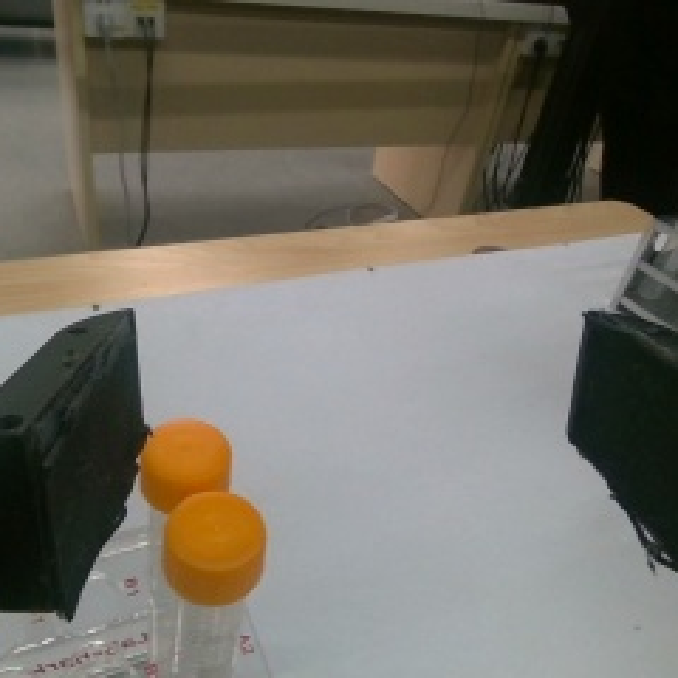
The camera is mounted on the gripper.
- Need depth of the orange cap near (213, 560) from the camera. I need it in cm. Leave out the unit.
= 12
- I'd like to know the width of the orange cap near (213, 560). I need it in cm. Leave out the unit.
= 2
